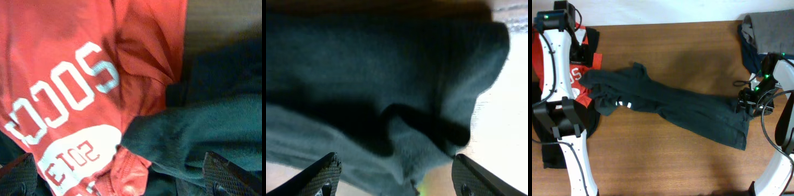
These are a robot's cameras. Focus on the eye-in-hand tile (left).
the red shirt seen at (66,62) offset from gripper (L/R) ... left by 5.4cm
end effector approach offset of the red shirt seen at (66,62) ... 12.0cm
